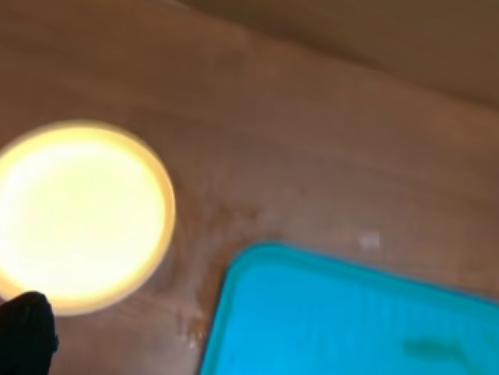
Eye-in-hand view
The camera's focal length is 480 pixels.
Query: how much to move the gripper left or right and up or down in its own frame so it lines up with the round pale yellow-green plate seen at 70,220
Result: Left 214 mm, then down 199 mm
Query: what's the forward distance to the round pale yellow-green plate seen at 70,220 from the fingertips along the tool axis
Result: Around 321 mm
